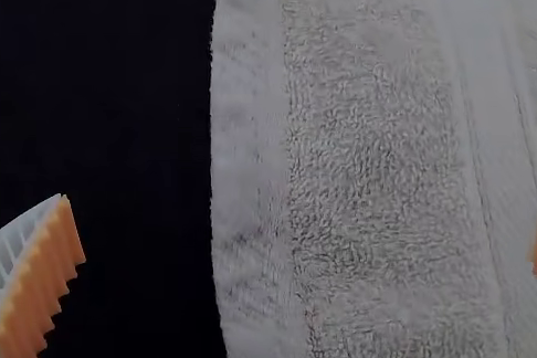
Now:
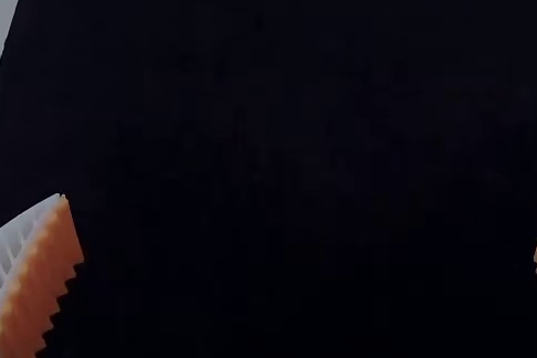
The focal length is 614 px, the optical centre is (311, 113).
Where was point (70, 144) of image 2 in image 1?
out of view
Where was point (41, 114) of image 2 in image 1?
out of view
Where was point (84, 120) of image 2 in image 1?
out of view
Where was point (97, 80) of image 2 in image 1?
out of view
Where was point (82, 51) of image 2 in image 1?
out of view
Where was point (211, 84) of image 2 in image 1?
out of view
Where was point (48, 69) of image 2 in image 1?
out of view
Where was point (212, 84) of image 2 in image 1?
out of view
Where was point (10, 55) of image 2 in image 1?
out of view
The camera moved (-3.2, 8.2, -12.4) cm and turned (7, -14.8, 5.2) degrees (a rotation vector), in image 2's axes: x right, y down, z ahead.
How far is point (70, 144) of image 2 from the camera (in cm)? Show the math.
In image 1: out of view, so can't triangulate
Depth by eye ≈ 25.7 cm
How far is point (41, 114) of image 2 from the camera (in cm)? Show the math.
In image 1: out of view, so can't triangulate
Depth by eye ≈ 26.7 cm
